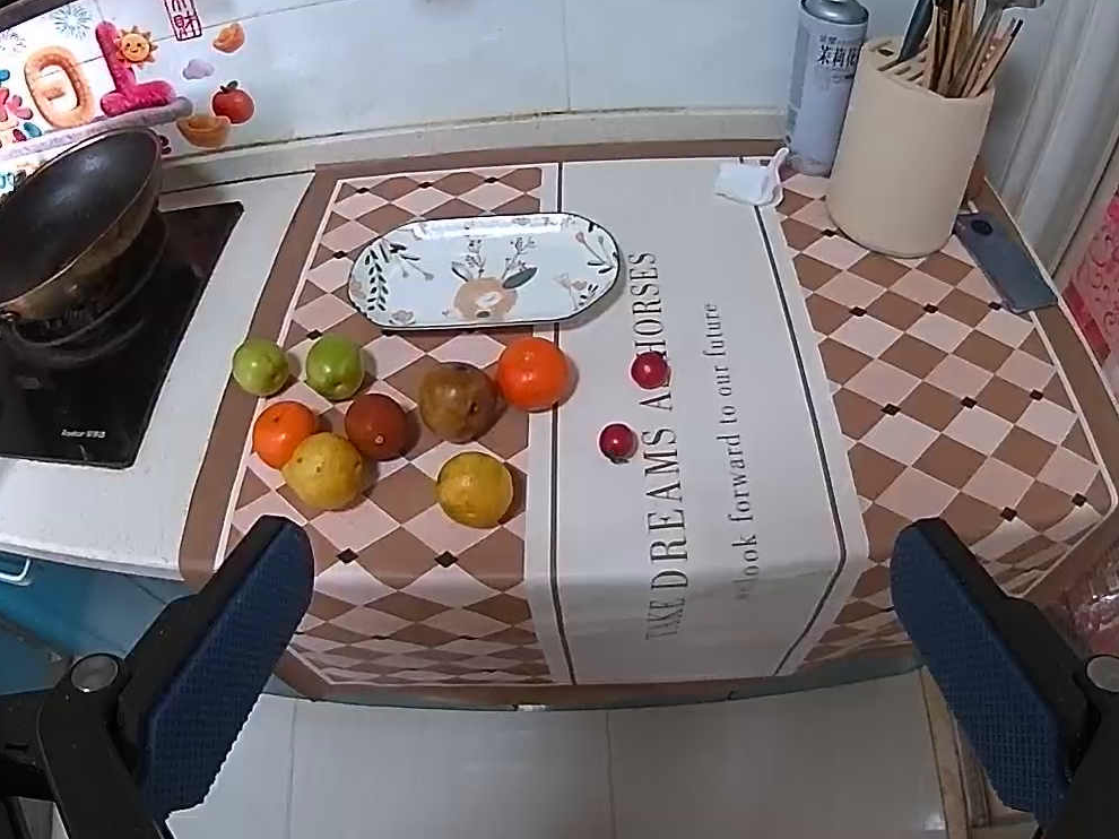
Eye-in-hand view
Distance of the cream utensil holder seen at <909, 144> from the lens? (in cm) Approximately 62.2 cm.
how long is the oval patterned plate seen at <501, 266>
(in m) Approximately 0.281 m.
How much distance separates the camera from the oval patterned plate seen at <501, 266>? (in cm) Approximately 72.0 cm.
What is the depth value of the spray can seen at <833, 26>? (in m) Approximately 0.675 m.
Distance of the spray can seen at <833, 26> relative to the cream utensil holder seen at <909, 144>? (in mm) Approximately 162 mm.
